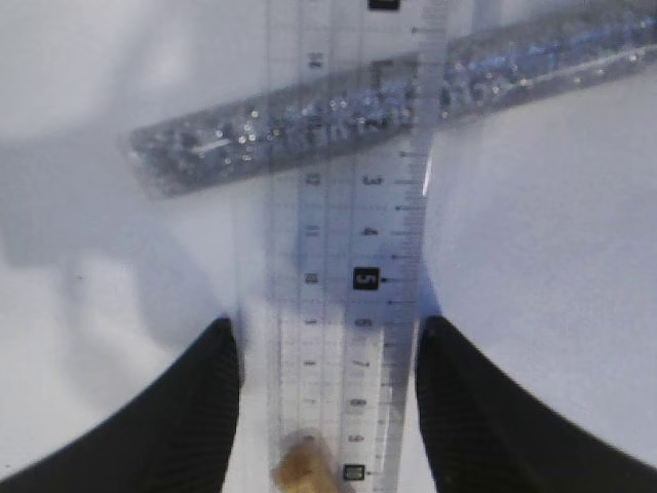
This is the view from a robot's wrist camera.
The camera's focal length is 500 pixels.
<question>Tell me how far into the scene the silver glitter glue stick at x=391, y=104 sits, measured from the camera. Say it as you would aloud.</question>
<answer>four inches</answer>
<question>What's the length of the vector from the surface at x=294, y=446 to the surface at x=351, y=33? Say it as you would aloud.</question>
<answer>four inches</answer>
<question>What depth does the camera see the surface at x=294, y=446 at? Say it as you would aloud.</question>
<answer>five inches</answer>
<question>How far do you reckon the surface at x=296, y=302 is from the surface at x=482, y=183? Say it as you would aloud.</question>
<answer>two inches</answer>
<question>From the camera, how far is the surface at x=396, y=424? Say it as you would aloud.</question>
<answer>five inches</answer>
